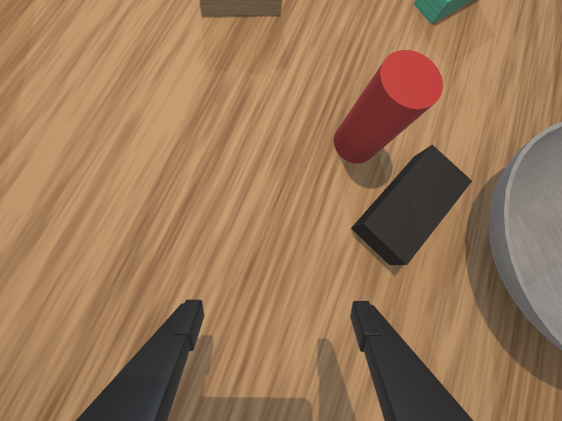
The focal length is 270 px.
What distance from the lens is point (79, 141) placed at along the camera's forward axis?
7.40 inches

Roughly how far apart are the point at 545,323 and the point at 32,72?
368 mm

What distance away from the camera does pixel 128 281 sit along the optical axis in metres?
0.174

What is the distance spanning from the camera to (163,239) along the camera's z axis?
0.182m

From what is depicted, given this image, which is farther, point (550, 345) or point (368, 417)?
point (550, 345)

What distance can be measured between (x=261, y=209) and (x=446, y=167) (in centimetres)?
13.7

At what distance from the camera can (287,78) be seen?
0.220 metres

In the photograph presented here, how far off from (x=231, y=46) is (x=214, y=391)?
0.249 metres

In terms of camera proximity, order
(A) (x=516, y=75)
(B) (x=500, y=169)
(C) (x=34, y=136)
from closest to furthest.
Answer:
(C) (x=34, y=136) → (B) (x=500, y=169) → (A) (x=516, y=75)

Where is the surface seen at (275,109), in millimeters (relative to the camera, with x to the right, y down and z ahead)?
(-4, -79, 213)

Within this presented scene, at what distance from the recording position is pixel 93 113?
0.193 meters

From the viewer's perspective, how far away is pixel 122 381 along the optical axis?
8.1cm

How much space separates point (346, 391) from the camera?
17.8 cm

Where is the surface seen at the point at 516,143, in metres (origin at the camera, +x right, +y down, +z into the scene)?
(0.205, -0.058, 0.237)

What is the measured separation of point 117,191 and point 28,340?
0.329 ft

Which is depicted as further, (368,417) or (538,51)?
(538,51)

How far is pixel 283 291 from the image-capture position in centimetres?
18.5
